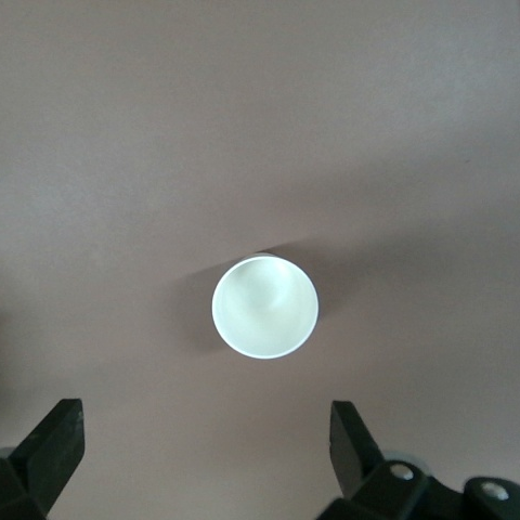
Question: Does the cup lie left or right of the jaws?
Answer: Right.

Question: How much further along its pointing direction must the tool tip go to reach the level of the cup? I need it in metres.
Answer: 0.224 meters.

